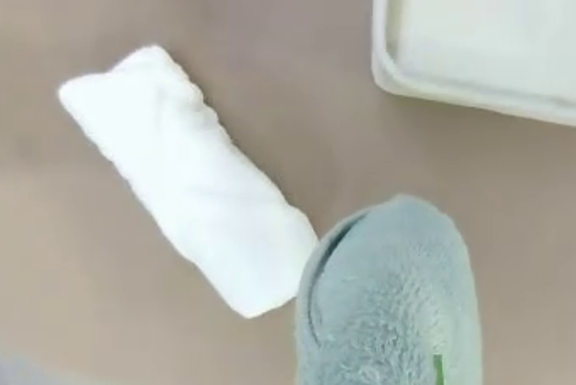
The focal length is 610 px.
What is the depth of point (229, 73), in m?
0.460
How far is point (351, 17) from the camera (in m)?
0.448
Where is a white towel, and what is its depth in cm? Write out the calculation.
Location: (217, 207)
Edges: (150, 214), (232, 145)
Span in pixels = sqrt((232 - 150)^2 + (214 - 145)^2) = 107 px
True span: about 7.5 cm
Distance from the camera = focal length * true span / span in pixels = 610 * 7.5 / 107 = 42.8 cm
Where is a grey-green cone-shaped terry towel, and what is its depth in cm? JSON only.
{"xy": [387, 295], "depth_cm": 14.6}
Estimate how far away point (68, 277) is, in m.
0.504
